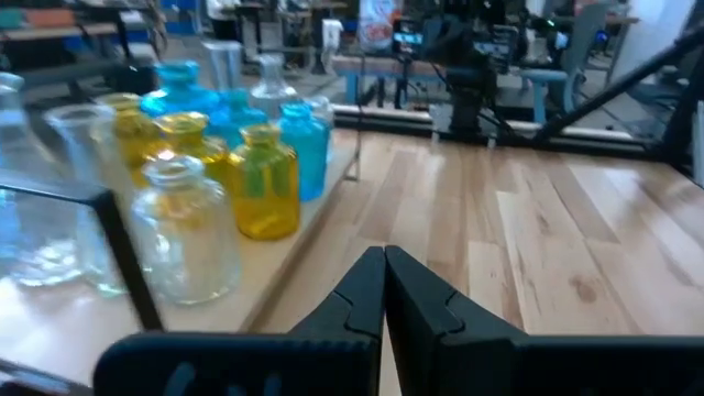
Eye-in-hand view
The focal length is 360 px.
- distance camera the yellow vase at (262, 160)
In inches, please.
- 11.7 in
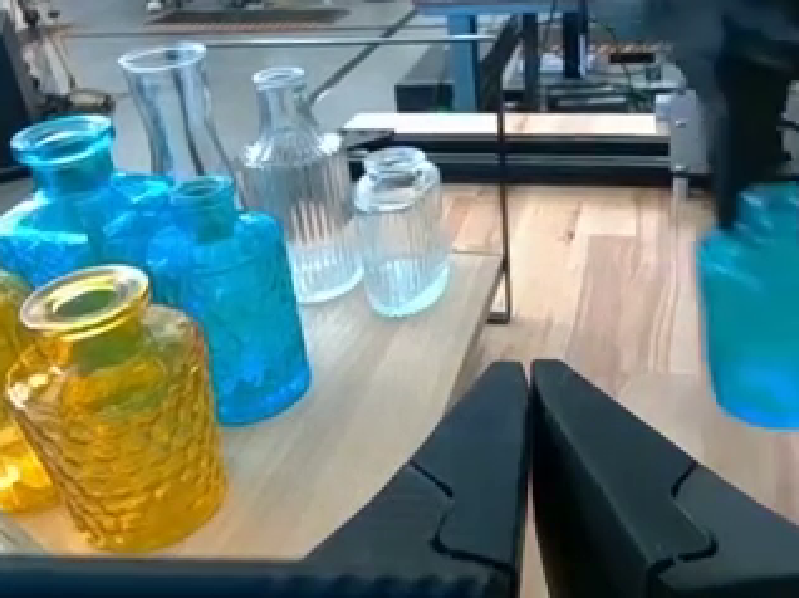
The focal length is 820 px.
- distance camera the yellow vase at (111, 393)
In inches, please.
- 11.5 in
